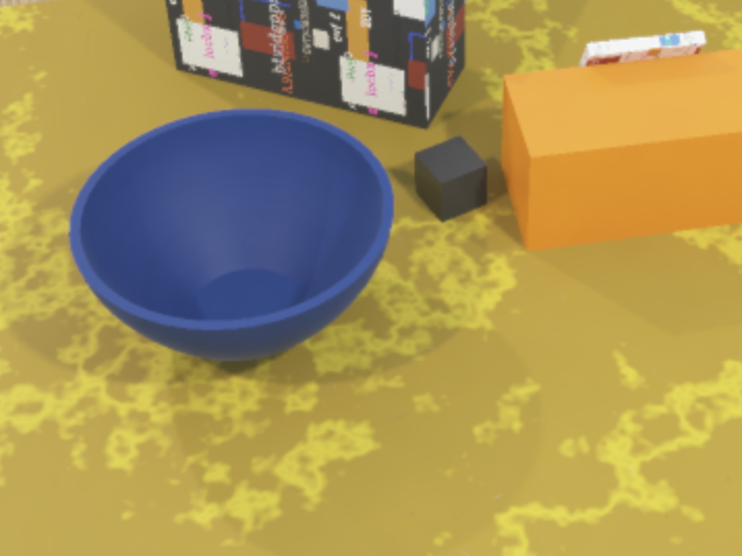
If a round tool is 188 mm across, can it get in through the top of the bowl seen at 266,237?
nope

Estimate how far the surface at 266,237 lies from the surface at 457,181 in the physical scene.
88 mm

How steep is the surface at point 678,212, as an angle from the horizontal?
90 deg

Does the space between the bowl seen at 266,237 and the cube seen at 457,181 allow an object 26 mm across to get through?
yep

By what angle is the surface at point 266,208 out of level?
52 deg

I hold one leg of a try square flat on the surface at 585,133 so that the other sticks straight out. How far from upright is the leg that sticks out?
0 deg

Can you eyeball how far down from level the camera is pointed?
46 deg

